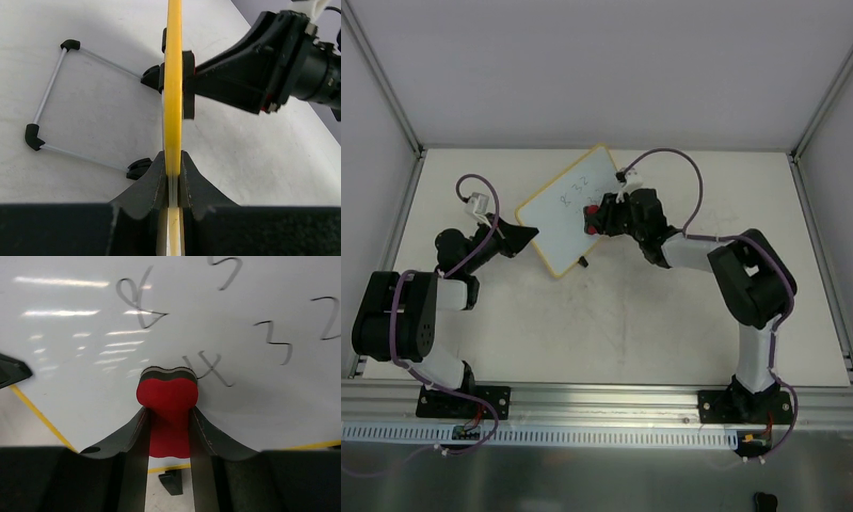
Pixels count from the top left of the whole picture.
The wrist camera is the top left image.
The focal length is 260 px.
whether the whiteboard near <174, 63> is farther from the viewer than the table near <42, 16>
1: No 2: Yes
1
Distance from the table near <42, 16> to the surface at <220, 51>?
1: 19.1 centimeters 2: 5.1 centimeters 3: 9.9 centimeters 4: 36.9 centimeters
4
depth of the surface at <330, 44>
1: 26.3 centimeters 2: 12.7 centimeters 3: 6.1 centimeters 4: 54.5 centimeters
1
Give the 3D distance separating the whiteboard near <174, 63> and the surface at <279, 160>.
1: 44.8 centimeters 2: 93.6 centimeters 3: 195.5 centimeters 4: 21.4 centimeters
1
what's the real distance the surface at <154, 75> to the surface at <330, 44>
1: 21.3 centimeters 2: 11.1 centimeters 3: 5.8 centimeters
1
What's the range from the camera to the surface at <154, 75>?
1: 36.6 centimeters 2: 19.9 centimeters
1
